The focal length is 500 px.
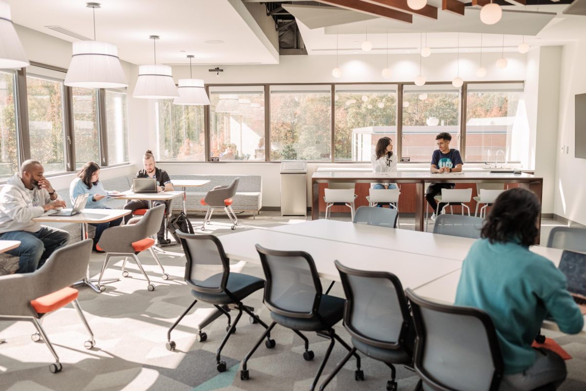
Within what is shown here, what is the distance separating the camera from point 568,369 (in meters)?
3.51

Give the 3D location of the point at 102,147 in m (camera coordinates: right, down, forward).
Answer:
(-3.64, -0.91, 9.51)

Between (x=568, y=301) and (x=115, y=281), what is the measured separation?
4872 millimetres

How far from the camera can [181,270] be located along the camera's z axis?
20.4 ft

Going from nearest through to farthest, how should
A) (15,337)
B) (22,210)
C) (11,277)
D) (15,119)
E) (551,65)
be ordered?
(11,277) < (15,337) < (22,210) < (15,119) < (551,65)

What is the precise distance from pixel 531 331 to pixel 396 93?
8.82 m

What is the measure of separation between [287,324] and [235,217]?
19.6 ft

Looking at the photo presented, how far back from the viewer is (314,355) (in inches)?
148

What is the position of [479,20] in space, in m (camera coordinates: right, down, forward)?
(2.56, -2.41, 6.82)

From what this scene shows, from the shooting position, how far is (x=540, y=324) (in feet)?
7.47

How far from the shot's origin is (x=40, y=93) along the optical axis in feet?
24.6

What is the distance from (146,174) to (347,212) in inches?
173

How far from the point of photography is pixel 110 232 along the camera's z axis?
5180mm

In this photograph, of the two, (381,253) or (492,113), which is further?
(492,113)

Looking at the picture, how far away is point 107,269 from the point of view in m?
6.26

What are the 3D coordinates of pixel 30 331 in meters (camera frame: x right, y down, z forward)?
(-2.26, 1.17, 4.28)

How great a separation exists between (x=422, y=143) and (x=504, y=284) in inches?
346

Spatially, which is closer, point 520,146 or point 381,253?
point 381,253

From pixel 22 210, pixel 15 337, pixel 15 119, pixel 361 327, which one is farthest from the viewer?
pixel 15 119

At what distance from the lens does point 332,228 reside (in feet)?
15.4

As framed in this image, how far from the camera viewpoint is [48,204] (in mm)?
5547

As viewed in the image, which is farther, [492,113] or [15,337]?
[492,113]

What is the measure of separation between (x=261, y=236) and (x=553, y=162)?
25.6 ft
